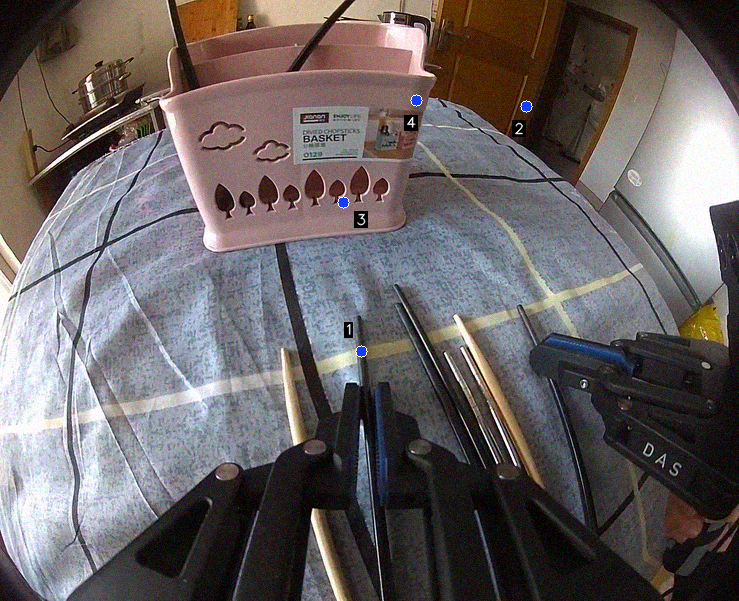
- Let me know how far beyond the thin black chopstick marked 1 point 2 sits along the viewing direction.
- 1008mm
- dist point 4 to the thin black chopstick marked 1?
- 134mm
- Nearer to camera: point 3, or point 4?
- point 4
